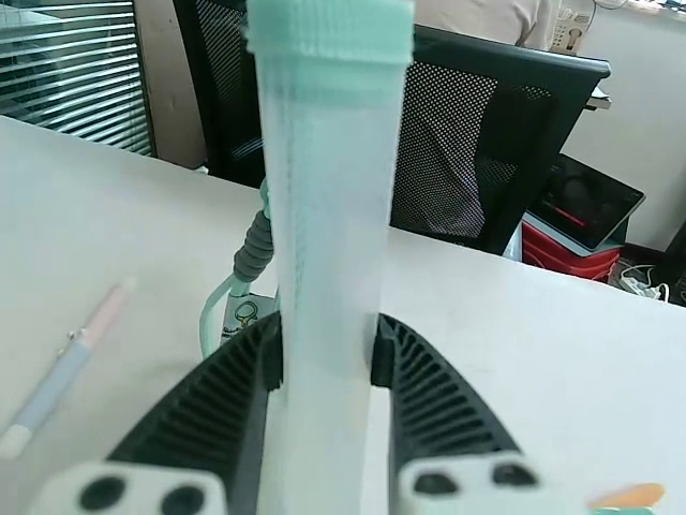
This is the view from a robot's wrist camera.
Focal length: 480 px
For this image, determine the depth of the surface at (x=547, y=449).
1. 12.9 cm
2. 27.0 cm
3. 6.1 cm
2
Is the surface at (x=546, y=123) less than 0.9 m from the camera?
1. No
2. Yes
2
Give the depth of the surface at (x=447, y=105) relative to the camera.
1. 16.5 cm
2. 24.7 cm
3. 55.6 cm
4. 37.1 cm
3
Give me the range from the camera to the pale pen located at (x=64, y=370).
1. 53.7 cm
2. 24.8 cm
2
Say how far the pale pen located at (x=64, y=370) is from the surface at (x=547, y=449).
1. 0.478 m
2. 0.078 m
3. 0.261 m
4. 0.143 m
3
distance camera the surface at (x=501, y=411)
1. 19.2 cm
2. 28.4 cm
2
